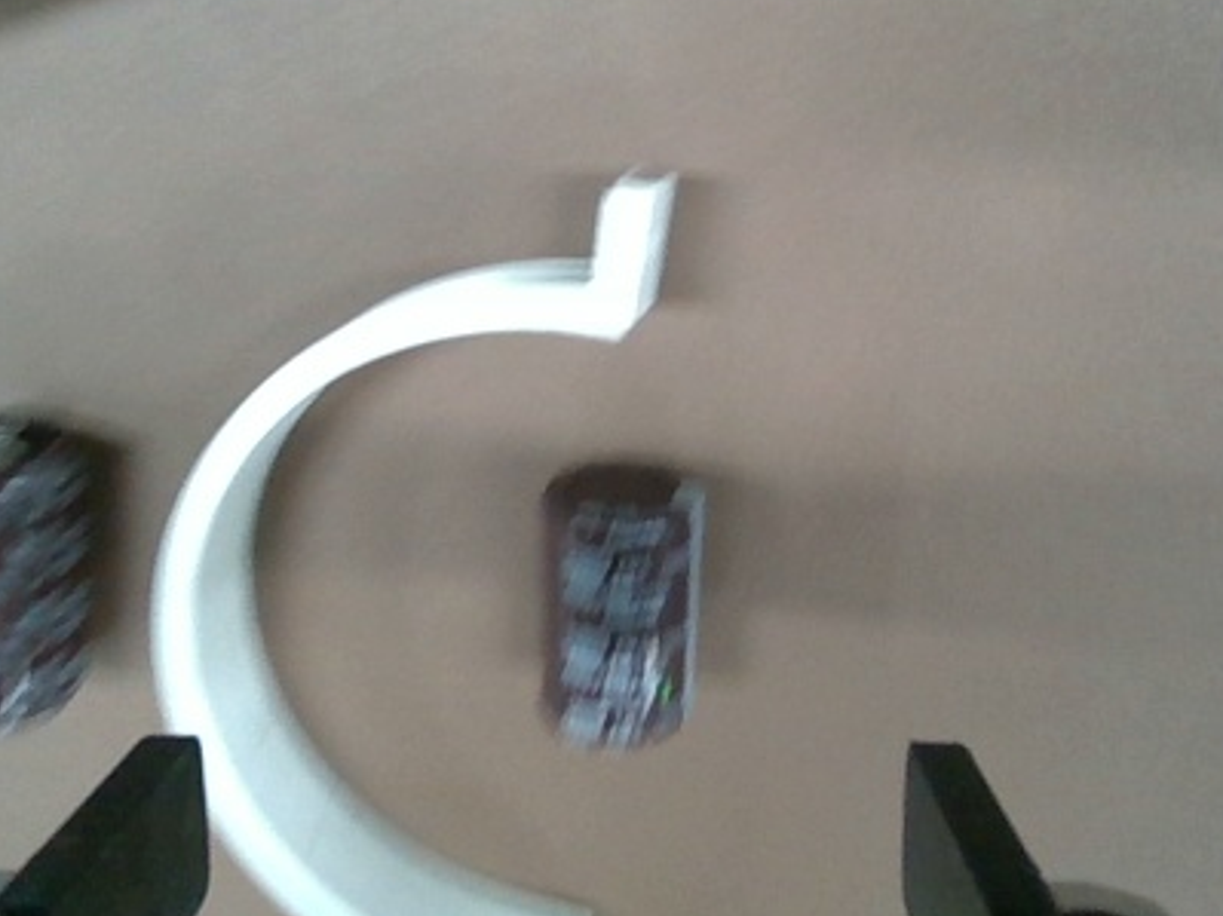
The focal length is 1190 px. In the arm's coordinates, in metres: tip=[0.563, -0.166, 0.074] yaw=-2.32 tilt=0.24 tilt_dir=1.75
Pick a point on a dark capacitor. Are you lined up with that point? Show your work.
Dark capacitor: at (626, 605)
Going straight down, the gripper lands at: (620, 599)
Offset right in the picture ≈ 0.001 m
Offset up in the picture ≈ -0.001 m
Picture right, in the arm's axes = (cos(yaw), sin(yaw)) = (cos(-2.32), sin(-2.32)) = (-0.681, -0.732)
Picture up, in the arm's axes = (-sin(yaw), cos(yaw)) = (0.732, -0.681)
Move = offset right × picture right + offset up × picture up = 0.001 × (-0.681, -0.732) + (-0.001) × (0.732, -0.681) = (-0.001, 0.000) m
Goal = tip + move = (0.563, -0.166) + (-0.001, 0.000) = (0.562, -0.166) m
Distance to move = √((-0.001)² + 0.000²) = 0.001 m
Lined up (within 0.02 m)? 0.001 < 0.02, so yes
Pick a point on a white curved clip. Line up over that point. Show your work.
White curved clip: at (216, 629)
Going straight down, the gripper lands at: (620, 599)
Offset right in the picture ≈ -0.087 m
Offset up in the picture ≈ -0.017 m
Picture right, in the arm's axes = (cos(yaw), sin(yaw)) = (cos(-2.32), sin(-2.32)) = (-0.681, -0.732)
Picture up, in the arm's axes = (-sin(yaw), cos(yaw)) = (0.732, -0.681)
Move = offset right × picture right + offset up × picture up = -0.087 × (-0.681, -0.732) + (-0.017) × (0.732, -0.681) = (0.047, 0.075) m
Goal = tip + move = (0.563, -0.166) + (0.047, 0.075) = (0.610, -0.091) m
Distance to move = √(0.047² + 0.075²) = 0.089 m
Already lined up (within 0.02 m)? 0.089 ≥ 0.02, so no
